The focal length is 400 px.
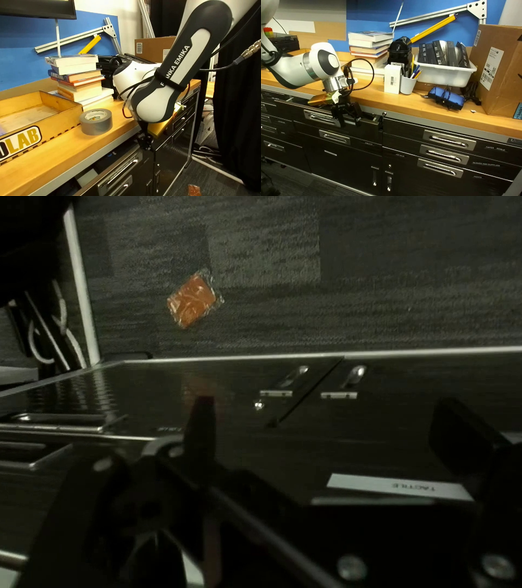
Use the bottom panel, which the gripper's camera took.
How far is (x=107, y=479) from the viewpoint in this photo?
3.89 inches

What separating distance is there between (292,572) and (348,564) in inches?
0.45

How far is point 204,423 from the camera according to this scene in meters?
0.132

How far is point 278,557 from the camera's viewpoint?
7.6cm

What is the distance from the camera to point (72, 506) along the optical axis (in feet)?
0.292

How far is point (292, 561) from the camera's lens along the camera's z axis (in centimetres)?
7.3

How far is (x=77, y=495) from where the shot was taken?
92 millimetres

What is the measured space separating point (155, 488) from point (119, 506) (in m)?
0.014

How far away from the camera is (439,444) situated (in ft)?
0.507

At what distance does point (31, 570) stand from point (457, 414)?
0.449 feet

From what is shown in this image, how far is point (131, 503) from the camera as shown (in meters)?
0.108

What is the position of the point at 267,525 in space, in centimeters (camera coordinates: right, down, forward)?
(0.1, 2.6, 7.9)

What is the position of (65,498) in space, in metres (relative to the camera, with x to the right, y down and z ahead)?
(-0.045, 0.025, 0.092)

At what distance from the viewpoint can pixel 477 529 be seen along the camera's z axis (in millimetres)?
77

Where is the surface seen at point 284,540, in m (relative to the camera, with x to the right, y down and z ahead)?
(0.004, 0.027, 0.074)
